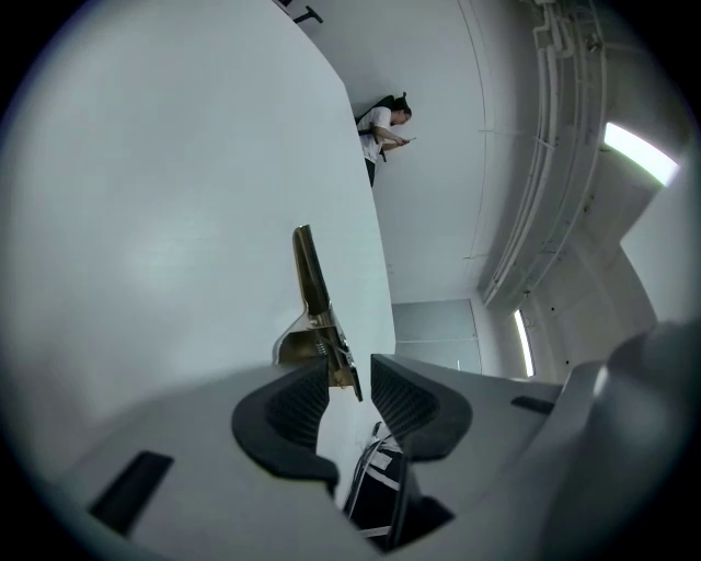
distance camera the surface at column 405, row 329
Give it in metres. Digits only.
Answer:
3.90
what is distance of the surface at column 421, row 161 to the camera
Give it in metres. Digits only.
Answer:
1.86
In this image, which is closer: the surface at column 374, row 218 or the surface at column 392, row 213?
Answer:
surface at column 374, row 218
Tell me which of the surface at column 469, row 272 and the surface at column 468, row 213 sits nearer to the lens.
Answer:
surface at column 468, row 213
Say the depth of the surface at column 409, row 180. Give it in metres. Digits only.
Answer:
2.12
